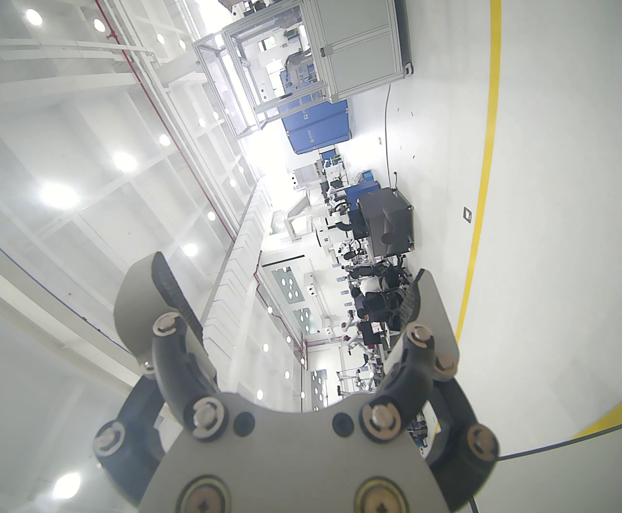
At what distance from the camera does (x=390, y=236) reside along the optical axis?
325.4 cm

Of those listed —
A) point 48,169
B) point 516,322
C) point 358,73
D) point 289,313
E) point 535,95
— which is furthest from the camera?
point 289,313

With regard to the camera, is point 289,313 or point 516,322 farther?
point 289,313

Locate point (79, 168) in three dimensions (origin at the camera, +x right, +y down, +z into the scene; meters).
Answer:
(-3.237, -1.335, 3.200)

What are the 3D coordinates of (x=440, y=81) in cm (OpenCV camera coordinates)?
(100.9, -126.6, 155.8)

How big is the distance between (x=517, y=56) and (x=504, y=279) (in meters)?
1.194

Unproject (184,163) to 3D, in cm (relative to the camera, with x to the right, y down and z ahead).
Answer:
(-272.2, -226.1, 538.4)

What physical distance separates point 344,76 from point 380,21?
18.54 inches

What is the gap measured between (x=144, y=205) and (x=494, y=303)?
5.230m

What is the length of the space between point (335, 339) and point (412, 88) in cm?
758.0

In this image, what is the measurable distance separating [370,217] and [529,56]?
7.985 feet

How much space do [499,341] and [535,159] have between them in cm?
129.4

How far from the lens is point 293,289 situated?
318.72 inches

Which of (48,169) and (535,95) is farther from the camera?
(48,169)

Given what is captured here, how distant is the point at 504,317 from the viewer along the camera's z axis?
1479mm

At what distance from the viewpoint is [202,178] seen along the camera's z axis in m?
5.713

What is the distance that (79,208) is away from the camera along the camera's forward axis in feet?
9.694

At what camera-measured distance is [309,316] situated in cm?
850.2

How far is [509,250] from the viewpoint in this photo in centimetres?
129.2

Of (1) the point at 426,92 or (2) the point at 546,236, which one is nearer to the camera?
(2) the point at 546,236

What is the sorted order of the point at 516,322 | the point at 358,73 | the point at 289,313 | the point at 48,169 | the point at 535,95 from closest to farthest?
1. the point at 535,95
2. the point at 516,322
3. the point at 358,73
4. the point at 48,169
5. the point at 289,313

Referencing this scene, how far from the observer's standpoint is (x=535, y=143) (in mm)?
936

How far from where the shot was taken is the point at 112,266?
11.972ft
